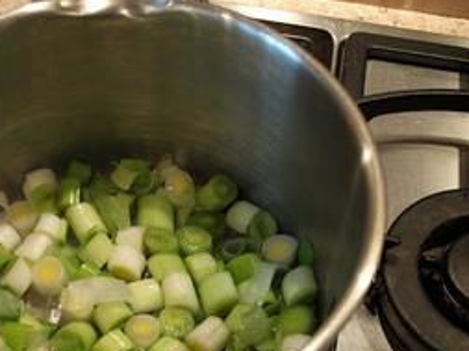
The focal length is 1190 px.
Operator: Estimate how far the gas burner ring at pixel 464,294 lies from the white leek slice at pixel 102,290 in the physical scene. I need it in meters.
Robot: 0.15 m.
Operator: How far away does the gas burner ring sit from the point where this was shot, in meters?
Robot: 0.49 m.
Operator: How long would the white leek slice at pixel 102,290 be if I held it up to a ruler, in meters?
Robot: 0.03 m.
